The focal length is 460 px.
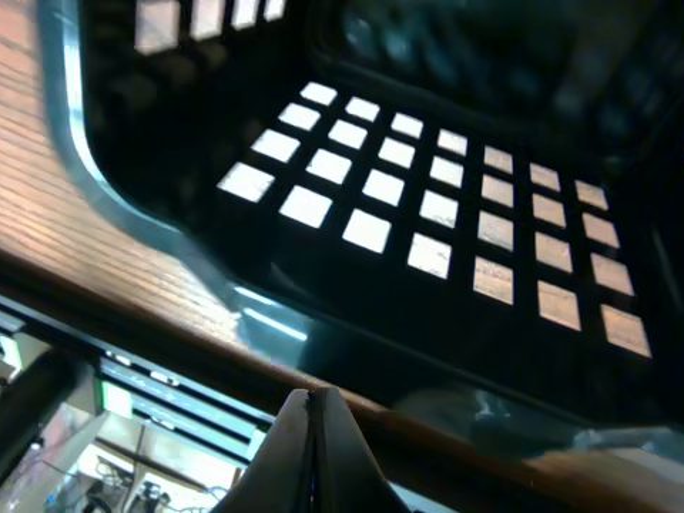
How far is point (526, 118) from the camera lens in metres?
0.13

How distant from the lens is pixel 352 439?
7.4cm

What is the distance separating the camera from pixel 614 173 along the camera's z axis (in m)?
0.13

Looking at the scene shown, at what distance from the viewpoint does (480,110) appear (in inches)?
5.23

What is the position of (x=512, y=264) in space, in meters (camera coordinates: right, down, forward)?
(0.032, 0.001, 0.089)

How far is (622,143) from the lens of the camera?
129 millimetres

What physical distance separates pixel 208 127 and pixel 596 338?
80 millimetres

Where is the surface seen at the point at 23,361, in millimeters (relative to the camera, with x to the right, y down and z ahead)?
(-172, 56, 237)

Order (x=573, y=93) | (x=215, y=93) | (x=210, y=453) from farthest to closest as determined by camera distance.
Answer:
(x=210, y=453), (x=573, y=93), (x=215, y=93)

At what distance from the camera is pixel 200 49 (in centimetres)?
8.5

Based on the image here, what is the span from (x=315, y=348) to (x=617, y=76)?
0.11 m

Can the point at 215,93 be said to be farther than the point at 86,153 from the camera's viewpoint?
Yes

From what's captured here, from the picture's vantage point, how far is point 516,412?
6.8cm

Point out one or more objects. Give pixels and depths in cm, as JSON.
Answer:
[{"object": "metal rail", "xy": [74, 342], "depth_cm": 22.1}]

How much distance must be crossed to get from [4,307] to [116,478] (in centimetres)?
249.7

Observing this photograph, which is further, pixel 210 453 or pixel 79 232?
pixel 210 453

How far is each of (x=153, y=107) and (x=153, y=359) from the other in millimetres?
170

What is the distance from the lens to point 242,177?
8.5cm
